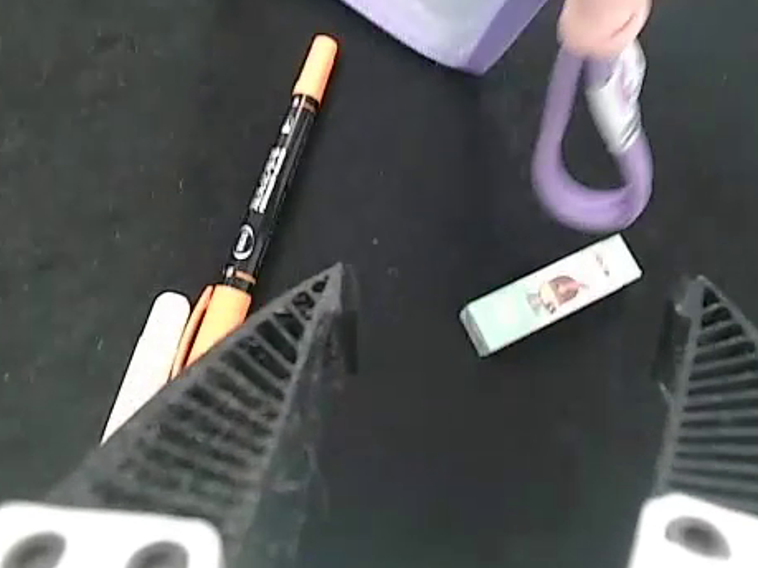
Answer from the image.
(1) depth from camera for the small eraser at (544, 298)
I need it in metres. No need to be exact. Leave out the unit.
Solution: 0.25
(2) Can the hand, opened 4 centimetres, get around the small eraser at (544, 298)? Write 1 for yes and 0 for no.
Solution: 1
